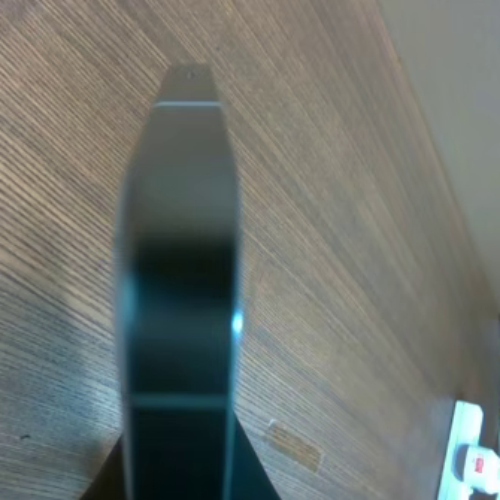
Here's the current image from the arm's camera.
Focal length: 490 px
Hand cam up/down from the gripper axis for the phone at (179,284) = up
